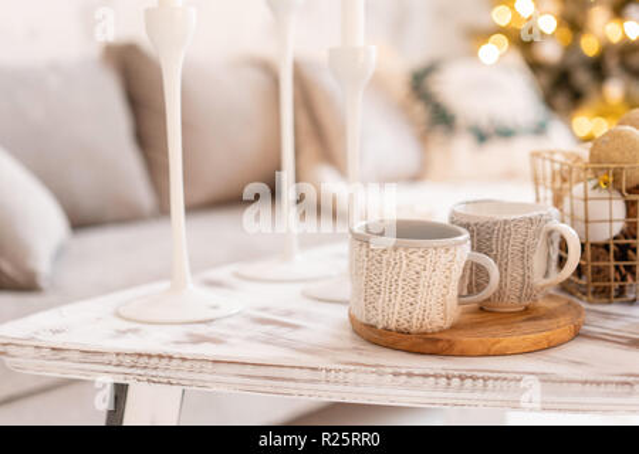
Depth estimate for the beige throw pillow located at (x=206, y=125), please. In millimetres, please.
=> approx. 1958 mm
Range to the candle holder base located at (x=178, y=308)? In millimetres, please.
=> approx. 1040 mm
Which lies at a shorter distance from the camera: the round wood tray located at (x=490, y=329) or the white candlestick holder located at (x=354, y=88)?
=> the round wood tray
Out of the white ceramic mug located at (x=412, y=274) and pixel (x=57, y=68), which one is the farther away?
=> pixel (x=57, y=68)
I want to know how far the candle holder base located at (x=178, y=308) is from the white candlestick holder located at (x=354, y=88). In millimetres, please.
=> approx. 260 mm
